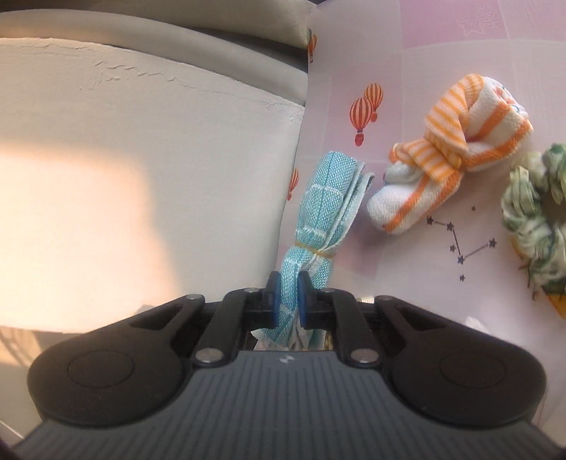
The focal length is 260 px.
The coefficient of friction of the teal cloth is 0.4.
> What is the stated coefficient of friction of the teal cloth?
The stated value is 0.4.
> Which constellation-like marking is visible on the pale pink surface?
The surface bears a marking of small dark stars joined by thin lines.
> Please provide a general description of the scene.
A black gripper extends over a pale pink and lilac surface decorated with printed motifs. Several bundled pieces of fabric lie on the surface, and a large off-white panel or box-like object occupies the left side. Warm light falls across part of that object.
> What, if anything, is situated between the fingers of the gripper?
A bundled teal and white cloth is situated between the gripper's fingers.
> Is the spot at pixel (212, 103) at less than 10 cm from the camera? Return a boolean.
false
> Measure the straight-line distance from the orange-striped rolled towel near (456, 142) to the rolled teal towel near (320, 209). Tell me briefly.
approx 9.1 cm
